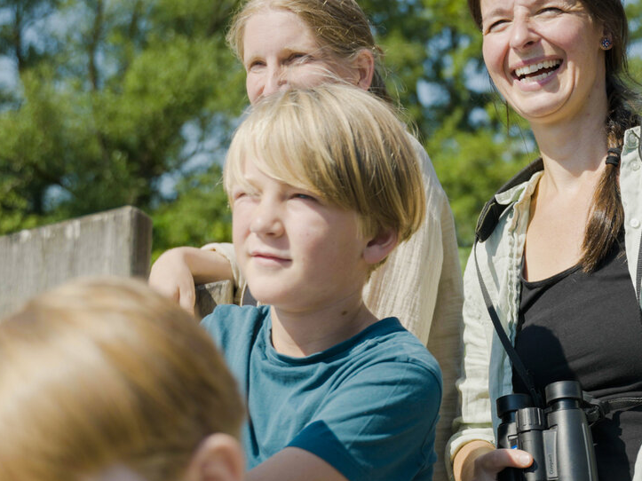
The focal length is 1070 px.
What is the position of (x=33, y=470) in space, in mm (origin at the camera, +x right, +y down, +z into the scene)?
(-272, 222, 1104)

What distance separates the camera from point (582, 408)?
2.03 metres

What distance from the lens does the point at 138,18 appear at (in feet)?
71.7

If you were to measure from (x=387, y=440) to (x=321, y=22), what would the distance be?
1200mm

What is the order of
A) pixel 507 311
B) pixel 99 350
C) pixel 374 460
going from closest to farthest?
pixel 99 350
pixel 374 460
pixel 507 311

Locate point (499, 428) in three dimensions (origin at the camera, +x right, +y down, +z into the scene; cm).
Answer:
(35, 37, 211)

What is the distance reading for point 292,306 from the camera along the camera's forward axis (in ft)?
5.68

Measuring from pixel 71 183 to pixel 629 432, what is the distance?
19365 mm

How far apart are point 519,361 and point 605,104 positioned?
64 centimetres

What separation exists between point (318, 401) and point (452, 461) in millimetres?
701

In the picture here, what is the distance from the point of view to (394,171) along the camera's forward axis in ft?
5.85

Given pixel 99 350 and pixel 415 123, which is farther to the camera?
pixel 415 123

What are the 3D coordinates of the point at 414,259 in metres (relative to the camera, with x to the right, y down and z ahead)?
(0.19, 0.04, 2.12)

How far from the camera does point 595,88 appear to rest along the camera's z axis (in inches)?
93.0

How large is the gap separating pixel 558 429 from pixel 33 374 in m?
1.13

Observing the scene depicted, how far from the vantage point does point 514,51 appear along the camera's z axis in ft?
7.60

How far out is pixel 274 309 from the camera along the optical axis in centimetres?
184

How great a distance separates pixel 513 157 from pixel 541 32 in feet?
47.9

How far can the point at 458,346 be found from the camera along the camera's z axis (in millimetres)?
2401

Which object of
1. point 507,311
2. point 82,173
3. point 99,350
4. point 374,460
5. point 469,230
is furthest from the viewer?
point 82,173

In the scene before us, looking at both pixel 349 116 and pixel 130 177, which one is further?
pixel 130 177

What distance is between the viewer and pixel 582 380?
214cm

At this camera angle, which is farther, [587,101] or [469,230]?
[469,230]
